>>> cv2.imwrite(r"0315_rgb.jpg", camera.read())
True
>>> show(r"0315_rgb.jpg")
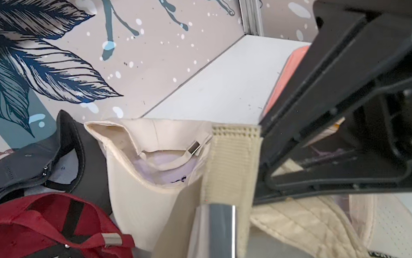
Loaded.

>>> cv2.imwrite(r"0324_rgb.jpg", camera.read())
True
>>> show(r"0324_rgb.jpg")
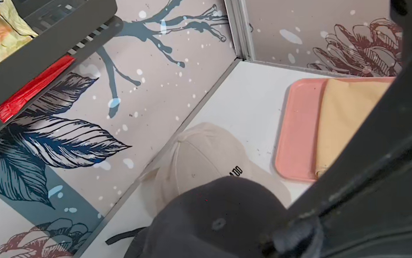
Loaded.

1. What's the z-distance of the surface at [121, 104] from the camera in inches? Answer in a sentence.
In this image, the depth of the surface at [121, 104] is roughly 24.9 inches.
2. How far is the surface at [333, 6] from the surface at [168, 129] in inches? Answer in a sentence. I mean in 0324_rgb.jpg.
The real-world distance between the surface at [333, 6] and the surface at [168, 129] is approximately 18.5 inches.
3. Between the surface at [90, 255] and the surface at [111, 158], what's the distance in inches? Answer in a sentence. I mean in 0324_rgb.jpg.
Between the surface at [90, 255] and the surface at [111, 158], the distance is 7.3 inches.
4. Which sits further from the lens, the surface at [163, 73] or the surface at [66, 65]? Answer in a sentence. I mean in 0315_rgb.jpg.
In terms of distance to the camera, between the surface at [66, 65] and the surface at [163, 73] the larger belongs to the surface at [163, 73].
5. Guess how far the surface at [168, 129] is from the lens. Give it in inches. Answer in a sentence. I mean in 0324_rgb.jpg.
The z-distance from the camera to the surface at [168, 129] is 29.4 inches.
